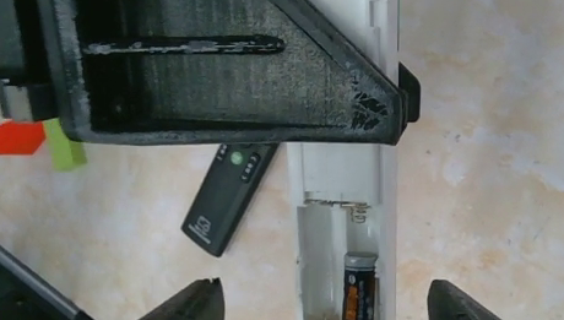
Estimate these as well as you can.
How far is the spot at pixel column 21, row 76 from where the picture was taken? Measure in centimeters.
14.1 centimeters from the camera.
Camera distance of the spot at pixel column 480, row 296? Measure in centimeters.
The spot at pixel column 480, row 296 sits about 29.7 centimeters away.
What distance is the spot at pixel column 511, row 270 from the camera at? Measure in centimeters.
28.9 centimeters.
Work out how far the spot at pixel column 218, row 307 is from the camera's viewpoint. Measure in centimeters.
14.2 centimeters from the camera.
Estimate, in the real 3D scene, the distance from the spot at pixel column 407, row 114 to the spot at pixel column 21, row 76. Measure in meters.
That's roughly 0.097 meters.
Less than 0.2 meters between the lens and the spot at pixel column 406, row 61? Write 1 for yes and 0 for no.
0
